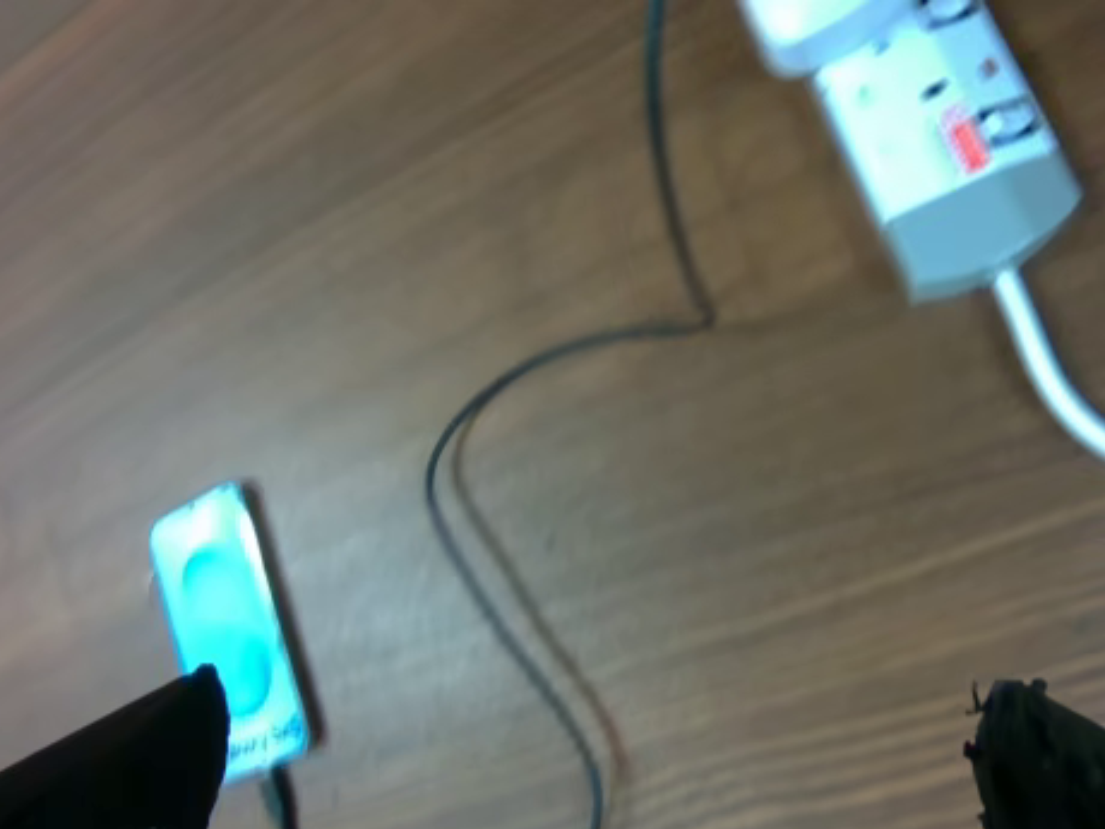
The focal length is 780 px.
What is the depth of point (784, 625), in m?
0.319
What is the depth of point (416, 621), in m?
0.376
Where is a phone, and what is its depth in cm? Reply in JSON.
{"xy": [217, 587], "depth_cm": 40.9}
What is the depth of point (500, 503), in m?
0.368
